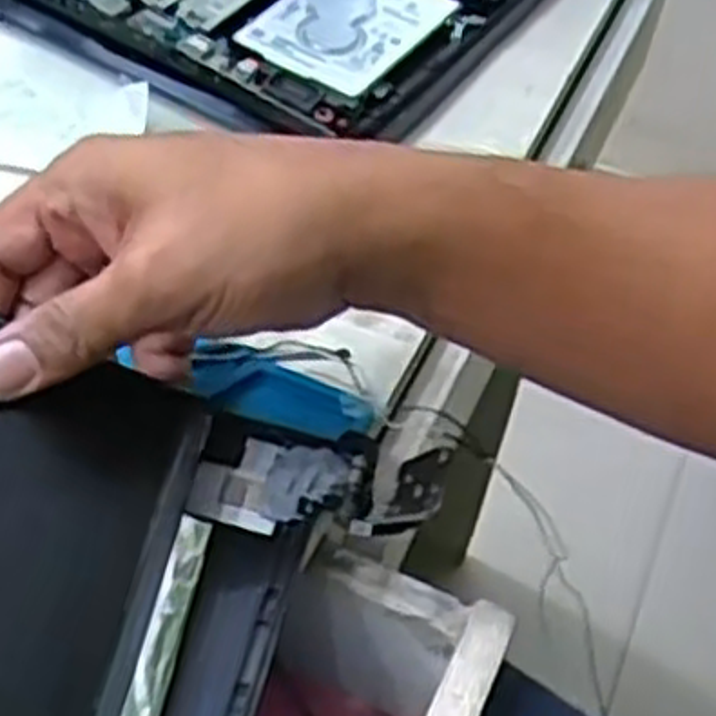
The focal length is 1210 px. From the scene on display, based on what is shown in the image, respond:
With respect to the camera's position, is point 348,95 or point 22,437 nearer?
point 22,437

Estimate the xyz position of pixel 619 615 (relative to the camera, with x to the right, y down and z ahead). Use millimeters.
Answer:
(261, 258, 1233)

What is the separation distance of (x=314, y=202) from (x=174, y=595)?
126 millimetres

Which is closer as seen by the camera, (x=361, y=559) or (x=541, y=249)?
(x=541, y=249)

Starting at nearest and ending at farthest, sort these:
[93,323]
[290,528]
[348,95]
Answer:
[93,323] → [290,528] → [348,95]

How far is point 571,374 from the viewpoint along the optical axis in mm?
412

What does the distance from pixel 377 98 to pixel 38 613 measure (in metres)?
0.31

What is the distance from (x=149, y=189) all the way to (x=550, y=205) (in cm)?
12.3

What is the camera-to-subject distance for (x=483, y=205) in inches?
14.68

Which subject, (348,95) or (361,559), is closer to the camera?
(361,559)

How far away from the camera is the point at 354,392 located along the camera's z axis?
45.7 cm

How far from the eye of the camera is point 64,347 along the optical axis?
0.37m

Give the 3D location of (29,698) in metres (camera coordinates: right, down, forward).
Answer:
(-0.090, 0.093, 0.328)

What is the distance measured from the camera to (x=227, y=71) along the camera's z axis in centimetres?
55.8

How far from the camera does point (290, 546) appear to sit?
40.5cm

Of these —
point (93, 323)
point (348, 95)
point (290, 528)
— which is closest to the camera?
point (93, 323)

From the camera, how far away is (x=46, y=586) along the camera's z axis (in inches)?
13.76

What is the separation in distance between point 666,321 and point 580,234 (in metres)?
0.04

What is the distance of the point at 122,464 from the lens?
0.39 m

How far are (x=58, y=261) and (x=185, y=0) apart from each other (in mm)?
247

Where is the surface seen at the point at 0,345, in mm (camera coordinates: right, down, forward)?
(-112, -4, 375)

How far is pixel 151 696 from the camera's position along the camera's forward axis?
345mm

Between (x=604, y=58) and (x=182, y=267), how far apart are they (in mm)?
395
